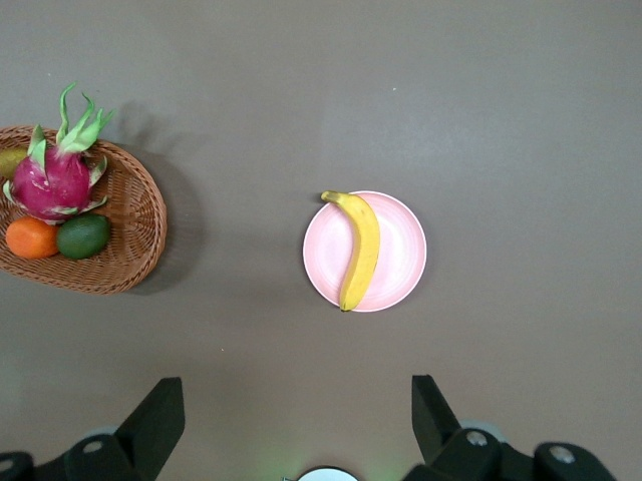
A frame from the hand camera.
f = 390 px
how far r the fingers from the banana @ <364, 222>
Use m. around 0.442 m
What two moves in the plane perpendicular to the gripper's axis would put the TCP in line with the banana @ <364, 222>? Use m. 0.077 m right, then 0.039 m up
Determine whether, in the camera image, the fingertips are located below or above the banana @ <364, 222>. below
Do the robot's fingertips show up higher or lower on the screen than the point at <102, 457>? higher
